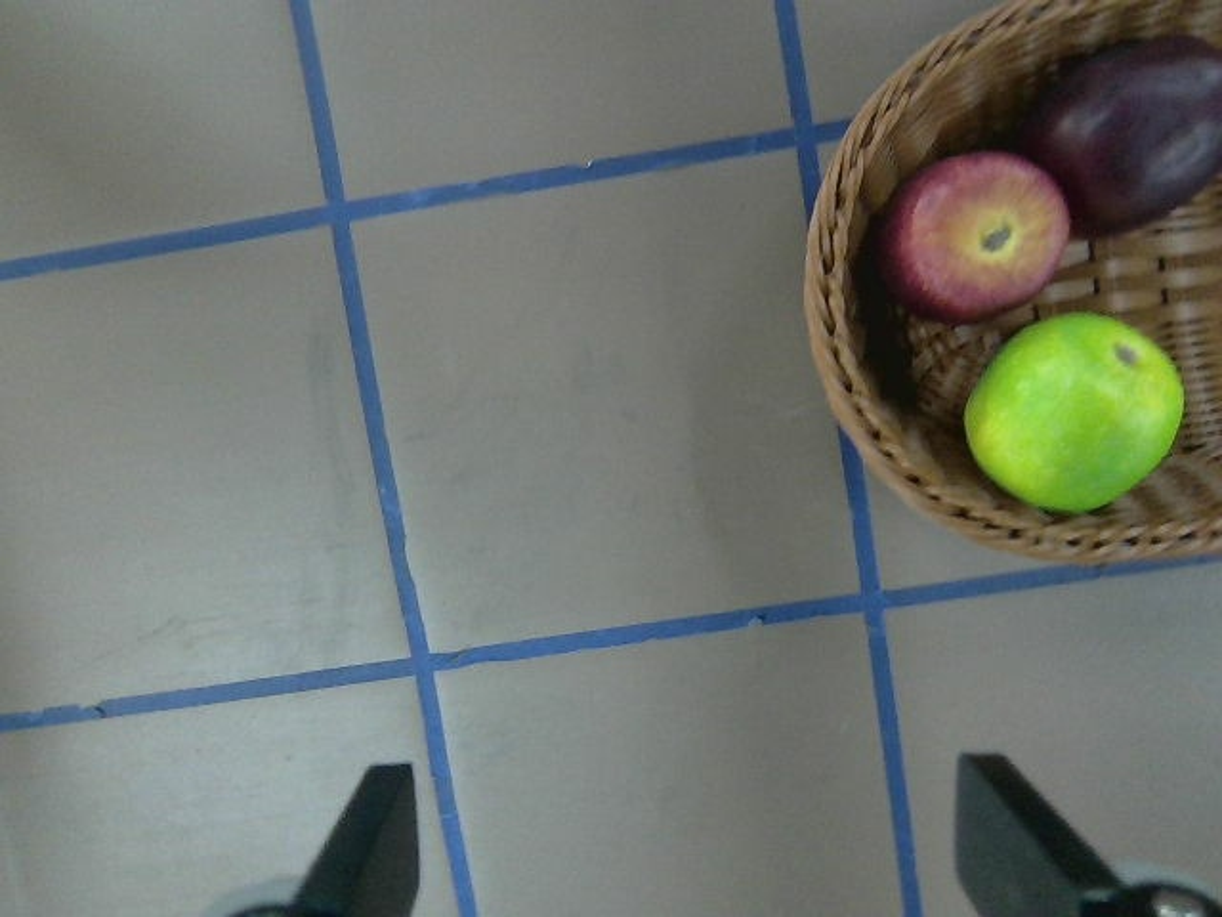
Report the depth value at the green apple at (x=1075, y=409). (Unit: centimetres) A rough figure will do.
35 cm from the camera.

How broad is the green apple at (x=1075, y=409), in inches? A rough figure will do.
My estimate is 3 in.

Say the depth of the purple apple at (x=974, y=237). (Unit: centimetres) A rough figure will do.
36 cm, roughly.

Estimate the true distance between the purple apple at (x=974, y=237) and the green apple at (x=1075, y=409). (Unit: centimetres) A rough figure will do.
Best guess: 8 cm.

